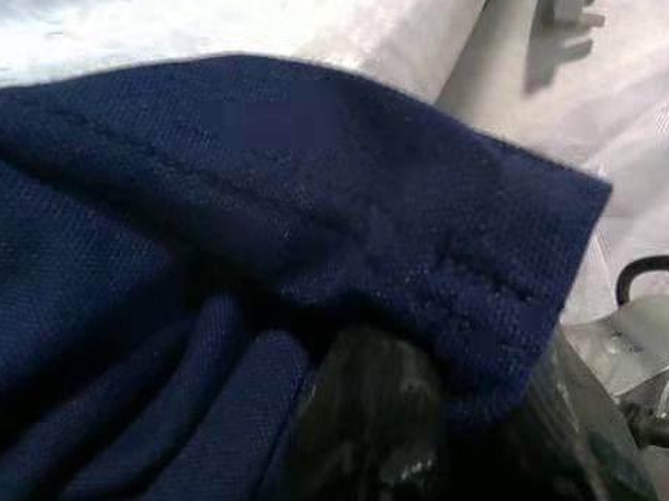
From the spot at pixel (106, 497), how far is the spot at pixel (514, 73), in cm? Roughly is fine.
42
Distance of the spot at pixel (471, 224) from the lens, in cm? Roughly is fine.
7
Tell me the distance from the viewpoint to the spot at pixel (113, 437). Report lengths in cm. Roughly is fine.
9
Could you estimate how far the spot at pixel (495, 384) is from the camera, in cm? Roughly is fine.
6
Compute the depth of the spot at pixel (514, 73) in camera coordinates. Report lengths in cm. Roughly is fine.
43
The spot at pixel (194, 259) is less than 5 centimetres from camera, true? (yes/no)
No.
